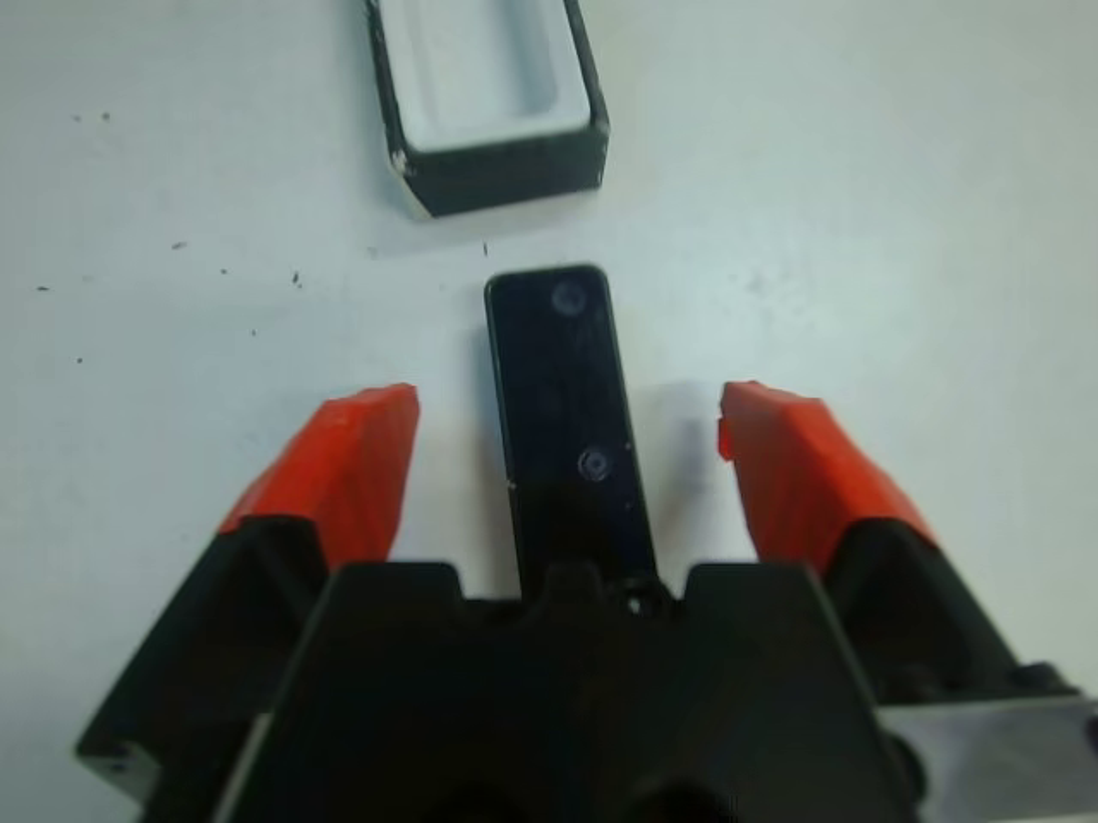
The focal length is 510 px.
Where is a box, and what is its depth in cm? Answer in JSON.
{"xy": [482, 96], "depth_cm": 11.3}
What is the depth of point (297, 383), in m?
0.12
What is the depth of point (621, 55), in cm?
14.2
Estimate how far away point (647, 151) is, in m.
0.14
